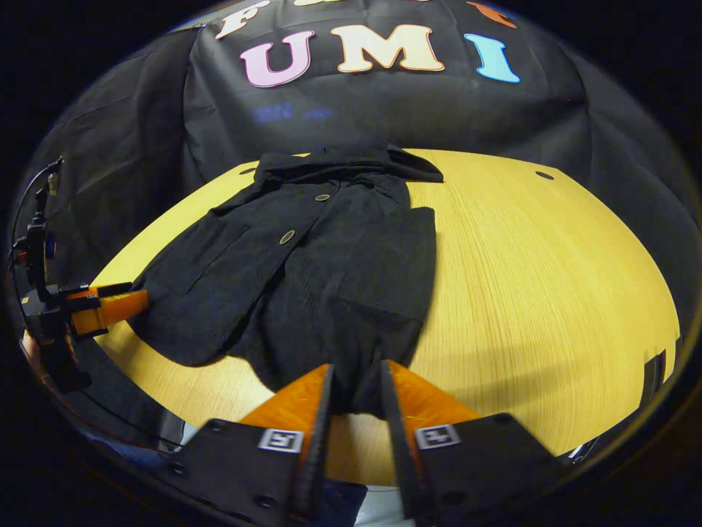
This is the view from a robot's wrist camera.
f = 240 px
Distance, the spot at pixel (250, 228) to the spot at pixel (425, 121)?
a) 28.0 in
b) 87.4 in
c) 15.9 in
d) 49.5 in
a)
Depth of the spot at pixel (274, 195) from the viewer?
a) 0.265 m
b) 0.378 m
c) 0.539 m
b)
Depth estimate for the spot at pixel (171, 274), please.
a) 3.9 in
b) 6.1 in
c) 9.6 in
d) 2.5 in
c)
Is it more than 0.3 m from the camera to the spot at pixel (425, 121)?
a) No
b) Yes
b)
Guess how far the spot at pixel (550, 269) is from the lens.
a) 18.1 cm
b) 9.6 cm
a)
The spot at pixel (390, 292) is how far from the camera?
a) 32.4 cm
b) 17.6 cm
b)
